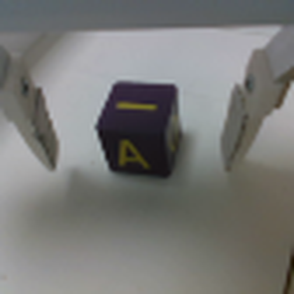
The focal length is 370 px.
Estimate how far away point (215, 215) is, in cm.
17.6
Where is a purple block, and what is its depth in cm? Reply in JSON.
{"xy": [138, 134], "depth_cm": 17.0}
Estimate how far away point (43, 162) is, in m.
0.202
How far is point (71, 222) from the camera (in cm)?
18.2
